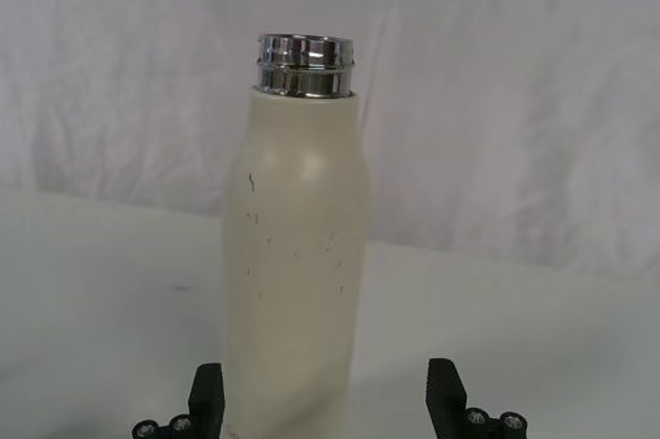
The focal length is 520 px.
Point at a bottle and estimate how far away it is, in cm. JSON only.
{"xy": [296, 189], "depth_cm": 19.7}
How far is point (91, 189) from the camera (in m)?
0.70
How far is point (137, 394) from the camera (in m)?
0.33
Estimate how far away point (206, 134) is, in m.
0.64
